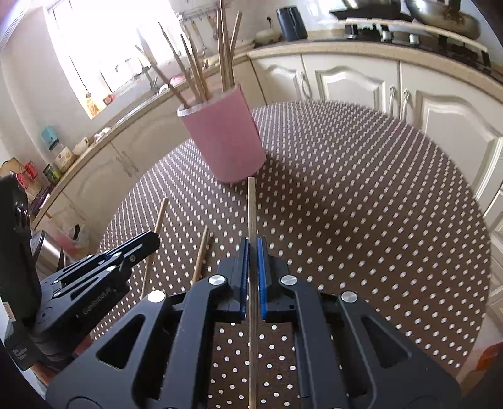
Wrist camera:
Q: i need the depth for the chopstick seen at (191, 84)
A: 23 cm.
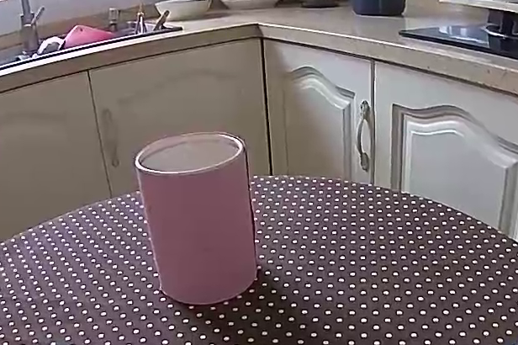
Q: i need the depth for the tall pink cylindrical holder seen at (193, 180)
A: 35 cm.
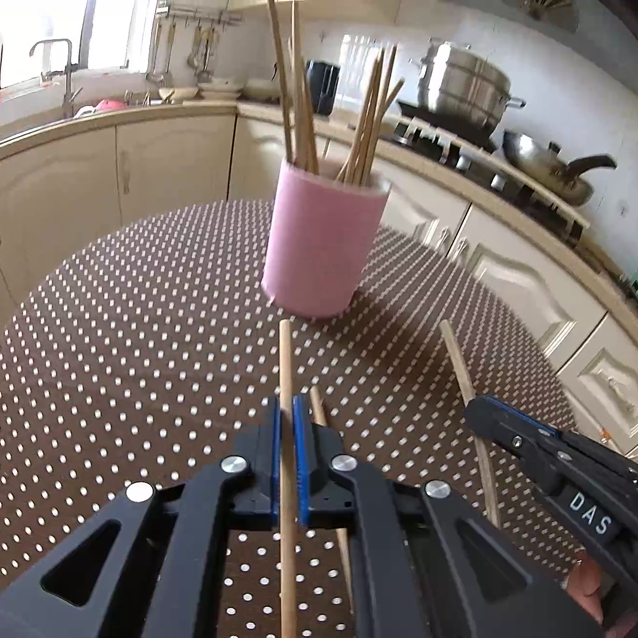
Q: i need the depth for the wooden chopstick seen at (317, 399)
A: 19 cm.
